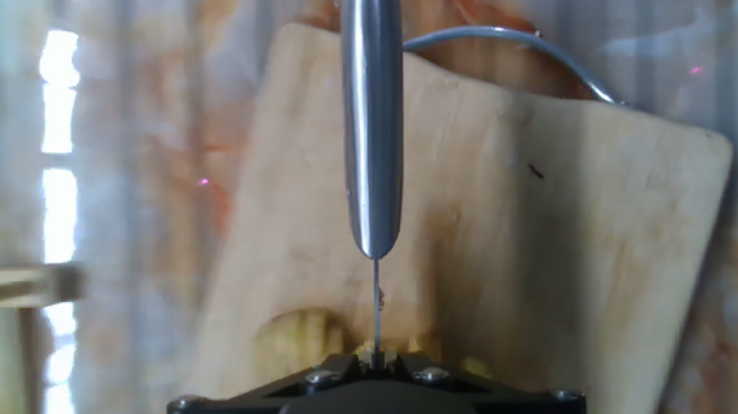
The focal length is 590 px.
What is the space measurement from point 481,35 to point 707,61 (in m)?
0.115

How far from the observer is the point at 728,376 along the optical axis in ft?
0.995

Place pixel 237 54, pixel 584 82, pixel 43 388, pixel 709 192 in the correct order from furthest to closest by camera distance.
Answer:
pixel 43 388
pixel 237 54
pixel 584 82
pixel 709 192

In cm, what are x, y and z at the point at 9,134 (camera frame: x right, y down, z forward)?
(-20.3, -4.1, 34.2)

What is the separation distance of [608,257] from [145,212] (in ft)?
0.814

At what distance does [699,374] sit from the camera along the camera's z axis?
305 mm

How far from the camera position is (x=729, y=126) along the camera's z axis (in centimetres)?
29.7

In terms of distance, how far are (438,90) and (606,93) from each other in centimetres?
8.7

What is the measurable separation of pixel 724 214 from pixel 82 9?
1.189 feet

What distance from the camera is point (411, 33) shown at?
0.312m

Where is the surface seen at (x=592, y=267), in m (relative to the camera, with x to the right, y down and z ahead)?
(0.111, 0.030, 0.290)

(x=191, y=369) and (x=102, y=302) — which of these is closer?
(x=191, y=369)

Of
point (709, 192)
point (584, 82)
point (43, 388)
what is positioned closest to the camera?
point (709, 192)

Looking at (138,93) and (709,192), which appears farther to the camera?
(138,93)

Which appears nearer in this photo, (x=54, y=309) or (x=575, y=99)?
(x=575, y=99)

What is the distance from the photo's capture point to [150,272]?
1.100 feet

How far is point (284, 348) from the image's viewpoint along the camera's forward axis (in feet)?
0.953

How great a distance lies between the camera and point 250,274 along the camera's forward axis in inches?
12.24

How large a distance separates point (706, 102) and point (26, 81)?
368mm

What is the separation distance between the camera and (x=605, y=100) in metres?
0.298

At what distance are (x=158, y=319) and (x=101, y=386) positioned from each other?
0.167 ft

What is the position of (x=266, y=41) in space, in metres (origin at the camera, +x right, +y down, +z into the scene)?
(-0.056, -0.091, 0.322)

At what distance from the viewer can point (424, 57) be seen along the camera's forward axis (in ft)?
1.017
